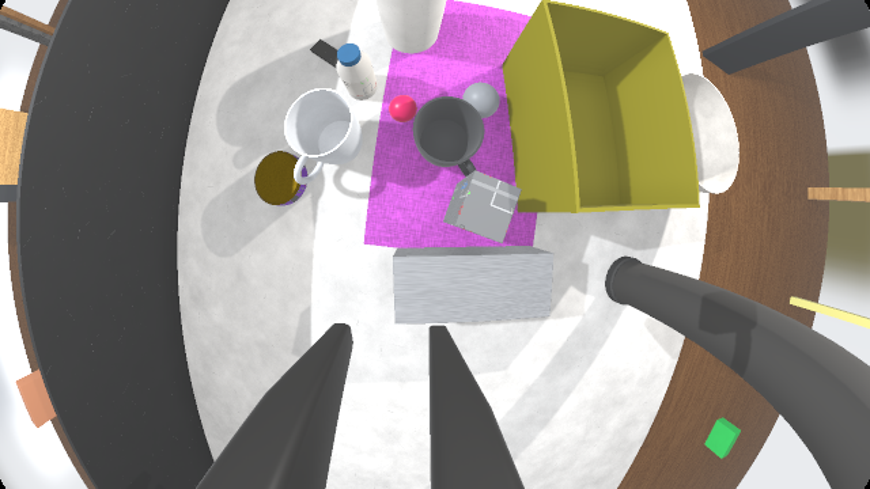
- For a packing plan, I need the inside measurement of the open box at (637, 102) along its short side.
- 19.9 centimeters
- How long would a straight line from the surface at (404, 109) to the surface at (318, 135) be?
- 14.4 centimeters
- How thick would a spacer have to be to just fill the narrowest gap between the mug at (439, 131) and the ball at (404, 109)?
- 1.5 centimeters
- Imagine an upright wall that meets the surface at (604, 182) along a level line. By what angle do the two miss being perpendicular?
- 0 deg
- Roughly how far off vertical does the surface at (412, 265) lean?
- 90 deg
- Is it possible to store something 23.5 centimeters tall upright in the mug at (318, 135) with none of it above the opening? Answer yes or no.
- no
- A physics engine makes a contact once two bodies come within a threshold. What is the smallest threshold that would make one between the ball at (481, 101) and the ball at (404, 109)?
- 7.0 centimeters
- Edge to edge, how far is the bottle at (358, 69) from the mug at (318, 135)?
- 3.1 centimeters
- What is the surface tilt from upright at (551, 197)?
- 0 deg
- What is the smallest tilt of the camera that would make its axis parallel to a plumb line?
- 7 deg
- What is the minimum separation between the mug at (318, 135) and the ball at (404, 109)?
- 4.9 centimeters
